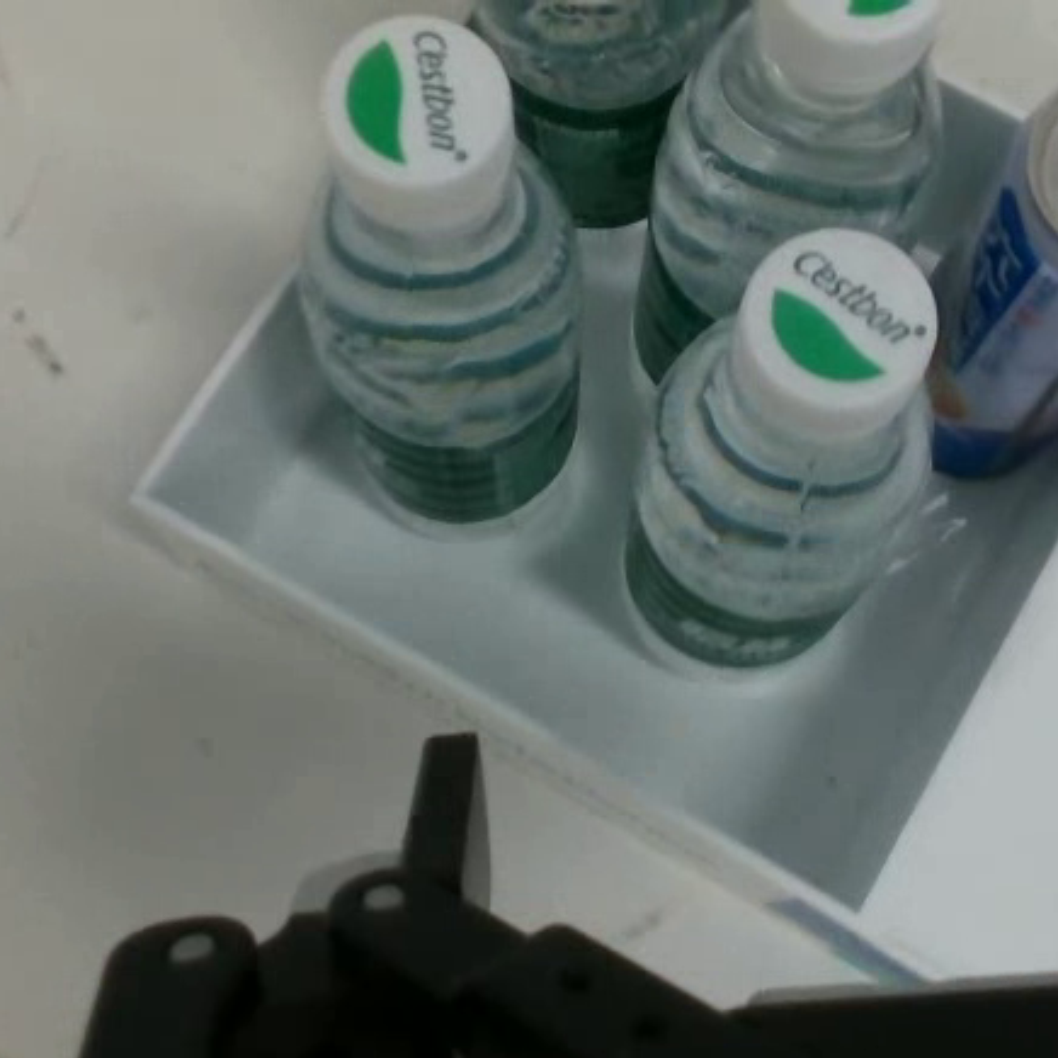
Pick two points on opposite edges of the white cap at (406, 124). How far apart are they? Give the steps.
Physical size ≈ 3.0 cm
Edge pixels: (326, 124), (513, 124)
Size in the image = 513 − 326 = 187 px
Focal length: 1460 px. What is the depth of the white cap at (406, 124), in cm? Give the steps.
Depth = focal length × physical size ÷ size in the image = 1460 × 3.0 ÷ 187 = 23.4 cm
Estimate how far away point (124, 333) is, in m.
0.43
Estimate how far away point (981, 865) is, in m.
0.32
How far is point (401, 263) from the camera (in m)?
0.27
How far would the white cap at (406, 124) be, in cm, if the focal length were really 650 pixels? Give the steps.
Depth = focal length × physical size ÷ size in the image = 650 × 3.0 ÷ 187 = 10.4 cm
